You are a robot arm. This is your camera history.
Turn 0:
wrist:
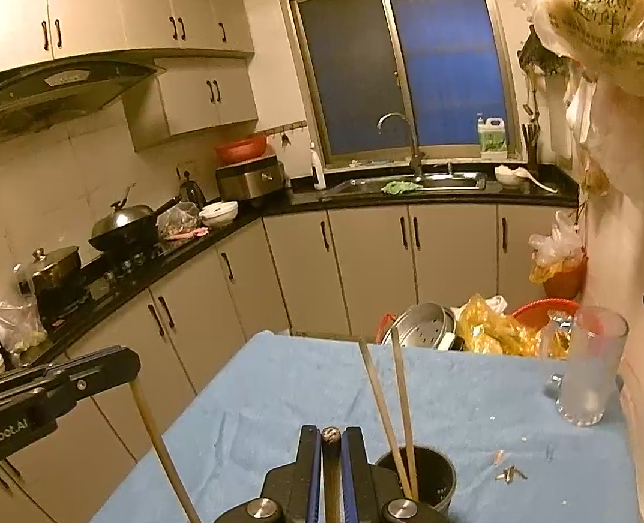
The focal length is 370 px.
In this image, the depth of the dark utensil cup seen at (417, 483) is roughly 0.312 metres.
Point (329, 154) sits 2.197 metres from the camera.
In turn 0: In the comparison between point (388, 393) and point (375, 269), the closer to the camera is point (388, 393).
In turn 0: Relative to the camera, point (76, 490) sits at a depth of 0.808 metres.
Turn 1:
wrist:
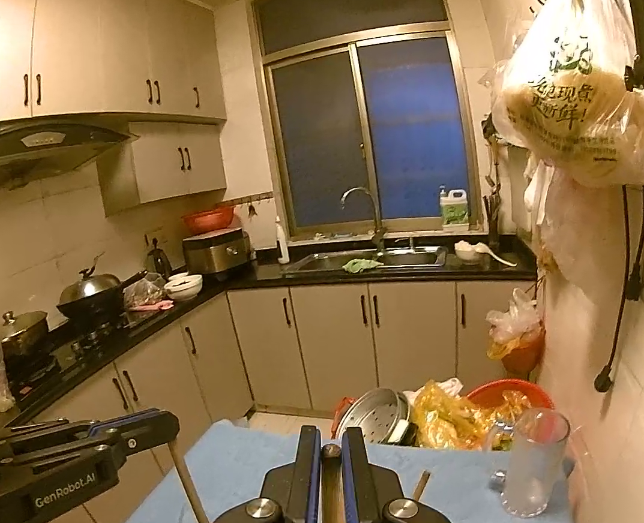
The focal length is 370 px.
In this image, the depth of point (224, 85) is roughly 2.091 metres.
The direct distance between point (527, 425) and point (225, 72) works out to 2.364 metres.
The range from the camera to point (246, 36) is 1.973 metres.
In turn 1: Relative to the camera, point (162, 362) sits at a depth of 1.330 metres.
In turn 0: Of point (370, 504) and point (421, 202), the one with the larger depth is point (421, 202).
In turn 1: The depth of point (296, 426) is 1.748 metres.
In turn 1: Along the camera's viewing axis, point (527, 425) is 0.393 metres out.
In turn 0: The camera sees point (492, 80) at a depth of 1.628 metres.
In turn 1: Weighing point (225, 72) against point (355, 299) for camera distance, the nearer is point (355, 299).
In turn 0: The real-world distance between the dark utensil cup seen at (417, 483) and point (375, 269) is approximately 1.364 metres.
